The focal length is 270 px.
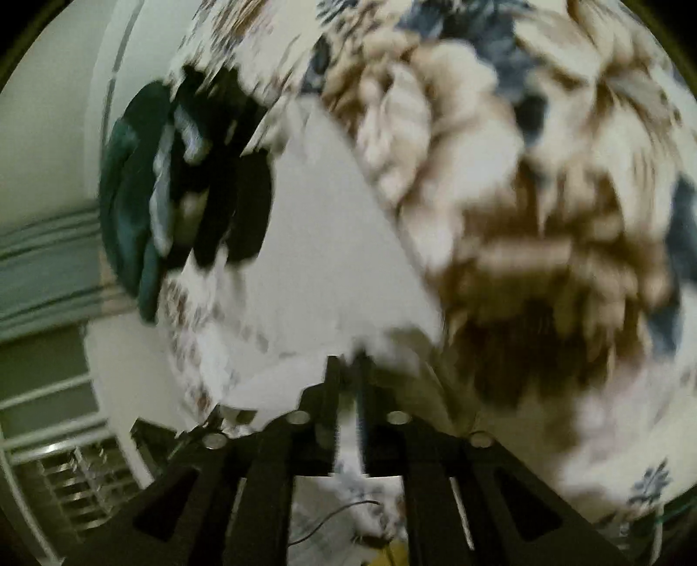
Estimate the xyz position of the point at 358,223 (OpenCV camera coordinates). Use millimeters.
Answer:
(10, -56, 204)

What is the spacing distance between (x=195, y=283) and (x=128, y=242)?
1.031ft

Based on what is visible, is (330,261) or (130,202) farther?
(130,202)

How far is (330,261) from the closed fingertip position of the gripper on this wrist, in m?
0.126

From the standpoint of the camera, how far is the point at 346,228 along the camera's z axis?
21.4 centimetres

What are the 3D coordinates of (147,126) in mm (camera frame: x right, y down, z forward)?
(-610, -517, 524)

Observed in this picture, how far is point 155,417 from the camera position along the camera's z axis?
3.214ft

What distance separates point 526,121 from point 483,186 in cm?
5.3

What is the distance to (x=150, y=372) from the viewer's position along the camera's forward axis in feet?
3.538

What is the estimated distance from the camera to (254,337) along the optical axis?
1.209 feet

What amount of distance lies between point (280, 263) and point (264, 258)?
0.031 metres

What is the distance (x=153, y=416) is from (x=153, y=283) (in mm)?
737

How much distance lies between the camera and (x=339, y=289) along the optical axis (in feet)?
0.778

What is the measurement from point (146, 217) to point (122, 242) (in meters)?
0.195

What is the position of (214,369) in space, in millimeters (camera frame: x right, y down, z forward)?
(-306, 173, 551)

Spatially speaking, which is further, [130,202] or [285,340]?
[130,202]

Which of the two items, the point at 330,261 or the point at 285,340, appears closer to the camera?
the point at 330,261

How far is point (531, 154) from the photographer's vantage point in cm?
11.0

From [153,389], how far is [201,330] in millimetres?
922

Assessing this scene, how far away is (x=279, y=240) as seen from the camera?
0.277 metres

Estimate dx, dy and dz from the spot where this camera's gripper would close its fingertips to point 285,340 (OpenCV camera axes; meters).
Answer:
(-0.075, 0.019, 0.187)

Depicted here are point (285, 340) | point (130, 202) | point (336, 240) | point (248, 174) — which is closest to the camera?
point (336, 240)

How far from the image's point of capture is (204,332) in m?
0.533

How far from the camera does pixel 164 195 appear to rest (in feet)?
0.797

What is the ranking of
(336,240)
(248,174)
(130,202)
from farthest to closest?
(130,202)
(248,174)
(336,240)
